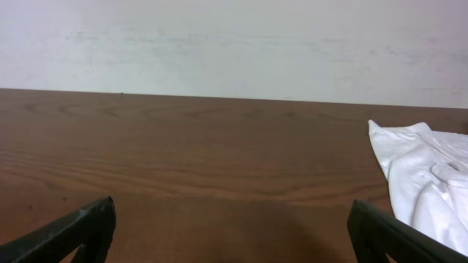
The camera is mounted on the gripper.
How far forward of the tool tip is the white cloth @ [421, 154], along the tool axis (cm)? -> 27.1 centimeters.
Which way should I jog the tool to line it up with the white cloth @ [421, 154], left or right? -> Right.
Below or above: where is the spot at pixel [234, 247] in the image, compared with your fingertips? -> Below.
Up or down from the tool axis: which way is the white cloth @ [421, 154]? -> Down.
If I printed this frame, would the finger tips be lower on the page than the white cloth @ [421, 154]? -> Yes.
